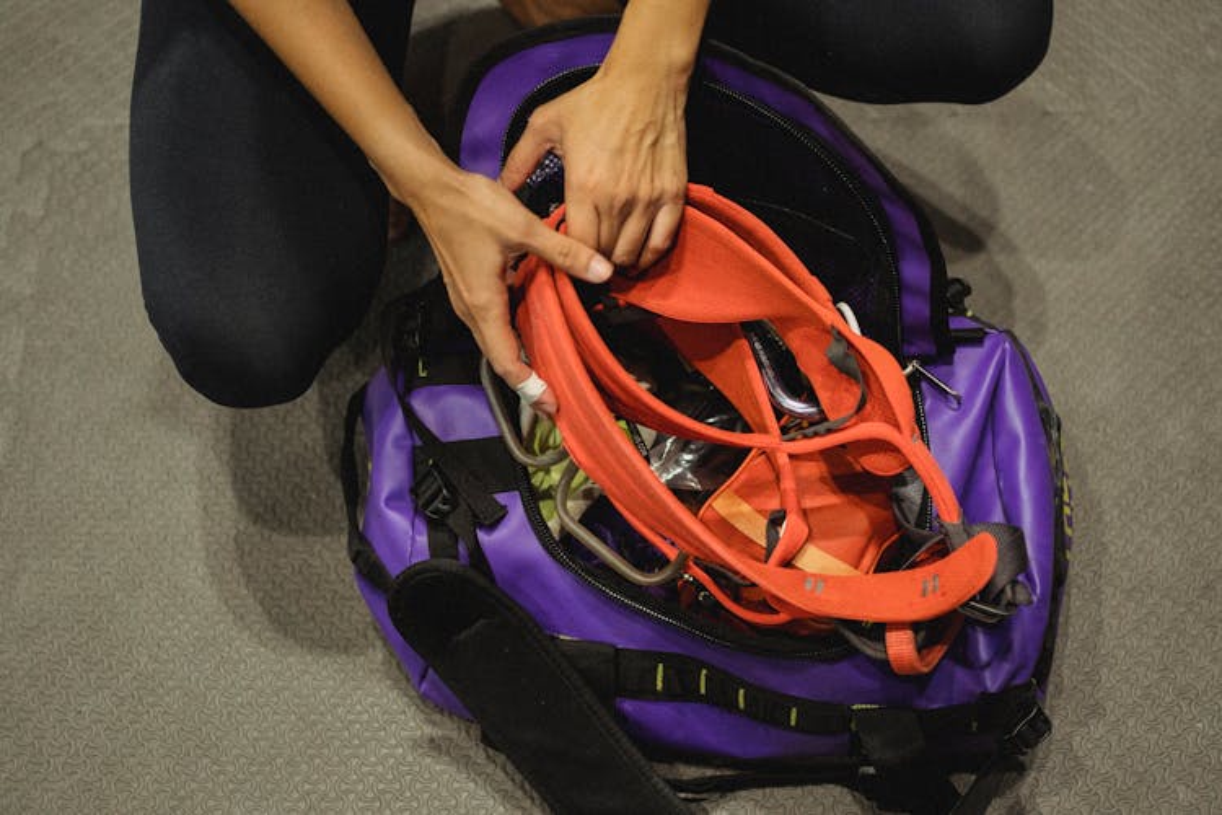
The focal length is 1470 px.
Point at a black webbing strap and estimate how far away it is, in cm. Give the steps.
Position in the image: (807, 713)
Edge pixels: (558, 644), (1041, 737)
Span in pixels = √((1041 − 558)² + (737 − 644)²) = 492 px
True span ≈ 33.0 cm
Distance = focal length × true span / span in pixels = 1470 × 33.0 / 492 = 98.6 cm
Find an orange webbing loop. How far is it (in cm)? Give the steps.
Position in the image: (807, 321)
Edge pixels: (553, 220), (950, 612)
Span in pixels = √((950 − 553)² + (612 − 220)²) = 558 px
True span ≈ 35.0 cm
Distance = focal length × true span / span in pixels = 1470 × 35.0 / 558 = 92.2 cm
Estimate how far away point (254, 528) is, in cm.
114.4
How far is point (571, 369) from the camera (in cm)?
89.5
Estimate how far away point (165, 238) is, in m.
0.95
